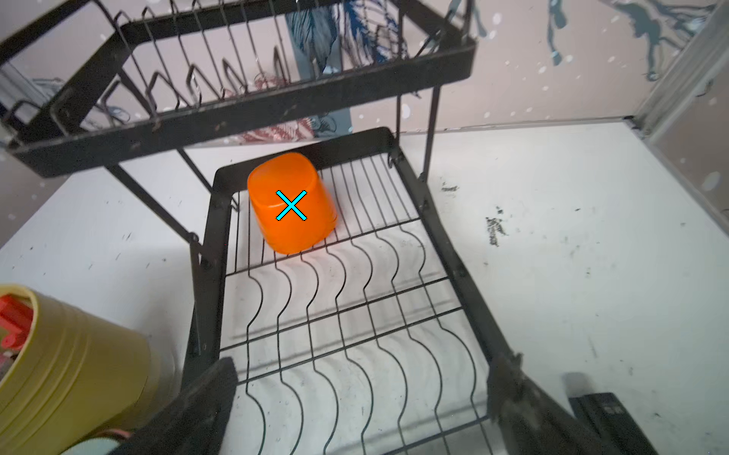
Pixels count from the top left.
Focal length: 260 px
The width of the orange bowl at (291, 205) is 9.0 cm.
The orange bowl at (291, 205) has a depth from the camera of 29.7 cm.
